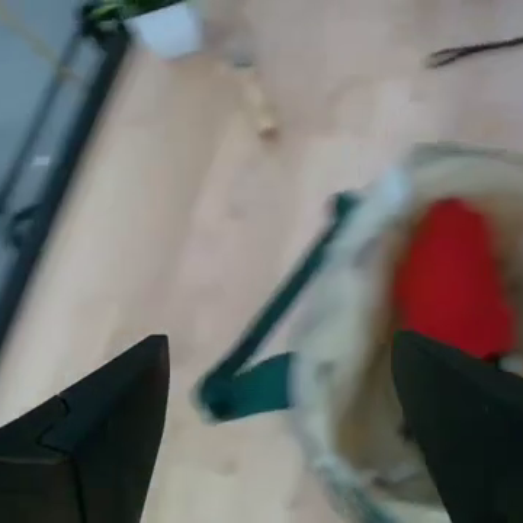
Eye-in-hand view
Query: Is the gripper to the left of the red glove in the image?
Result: Yes
